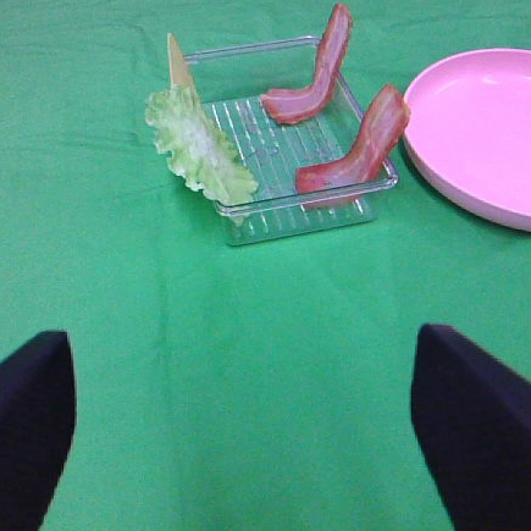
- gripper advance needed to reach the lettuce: 31.3 cm
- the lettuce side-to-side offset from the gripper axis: 2.2 cm left
